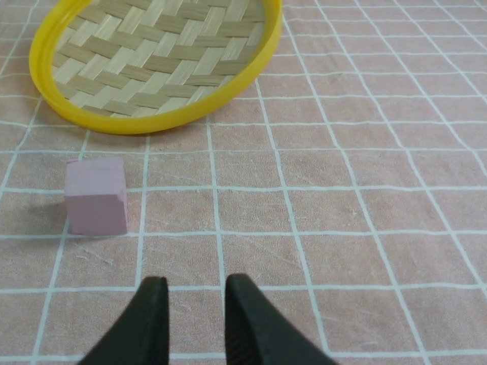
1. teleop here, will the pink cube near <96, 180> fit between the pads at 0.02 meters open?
no
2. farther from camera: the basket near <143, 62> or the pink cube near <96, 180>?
It would be the basket.
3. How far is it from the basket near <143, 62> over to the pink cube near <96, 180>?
Straight line: 0.185 meters.
